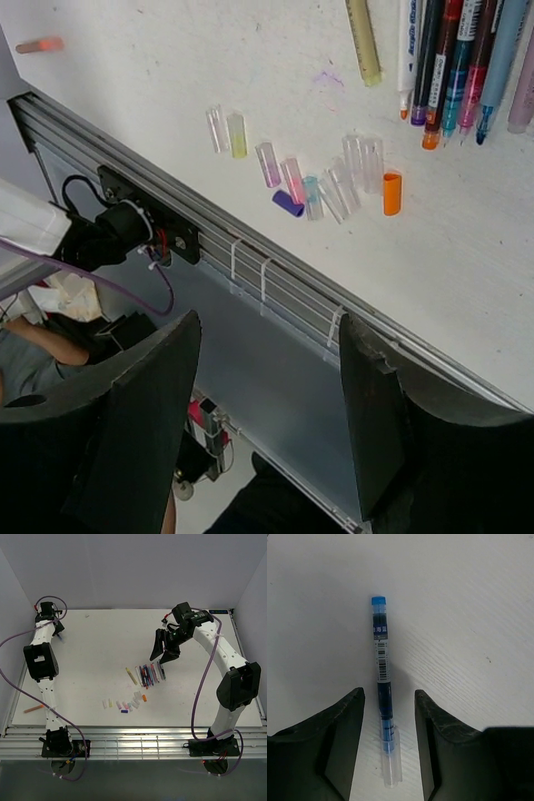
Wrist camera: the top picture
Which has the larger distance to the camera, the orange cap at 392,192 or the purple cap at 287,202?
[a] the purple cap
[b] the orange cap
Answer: a
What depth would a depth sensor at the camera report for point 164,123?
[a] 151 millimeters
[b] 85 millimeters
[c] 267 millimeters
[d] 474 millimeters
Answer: d
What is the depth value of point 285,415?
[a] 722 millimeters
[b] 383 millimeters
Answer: a
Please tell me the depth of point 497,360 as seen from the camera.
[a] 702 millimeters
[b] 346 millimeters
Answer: b
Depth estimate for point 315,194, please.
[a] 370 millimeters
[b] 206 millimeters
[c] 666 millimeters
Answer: a
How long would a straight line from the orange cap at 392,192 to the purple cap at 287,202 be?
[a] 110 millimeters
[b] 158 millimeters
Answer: a
